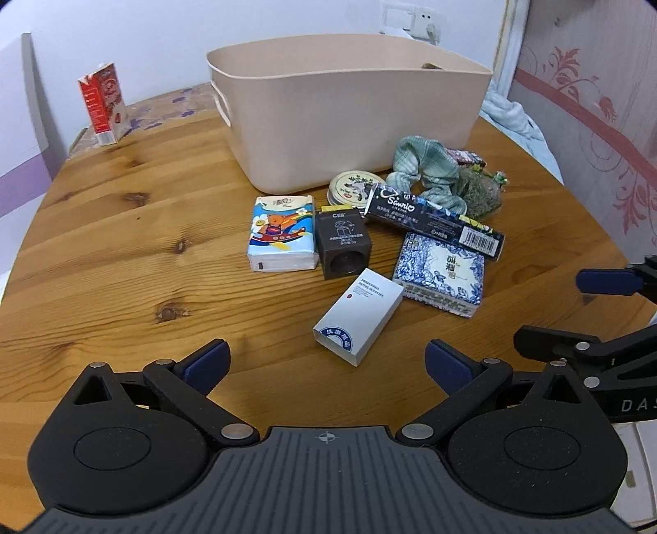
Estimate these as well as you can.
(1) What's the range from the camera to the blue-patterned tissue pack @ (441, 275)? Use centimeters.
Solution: Roughly 19.9 centimeters.
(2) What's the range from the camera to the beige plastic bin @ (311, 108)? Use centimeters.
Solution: Roughly 20.4 centimeters.
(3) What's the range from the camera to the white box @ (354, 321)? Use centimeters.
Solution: Roughly 18.5 centimeters.
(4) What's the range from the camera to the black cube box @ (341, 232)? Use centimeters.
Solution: Roughly 20.8 centimeters.
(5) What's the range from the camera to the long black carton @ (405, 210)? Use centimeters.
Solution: Roughly 21.1 centimeters.
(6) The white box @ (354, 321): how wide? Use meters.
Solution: 0.033 meters wide.
